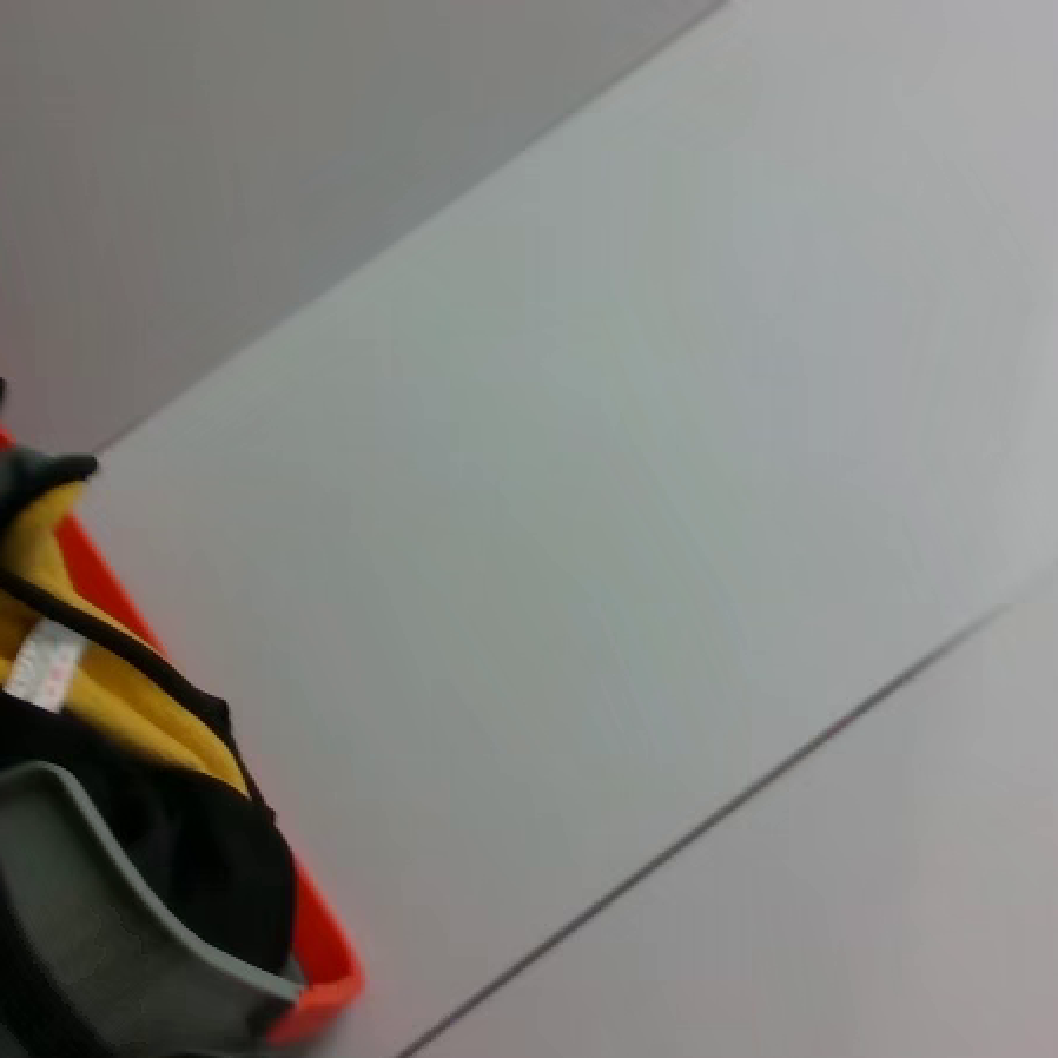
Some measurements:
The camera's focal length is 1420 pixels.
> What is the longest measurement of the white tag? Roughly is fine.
Judging from the image, the white tag is about 3 cm long.
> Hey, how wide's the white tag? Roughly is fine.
To fit around the white tag, the fingers should spread 2 cm.
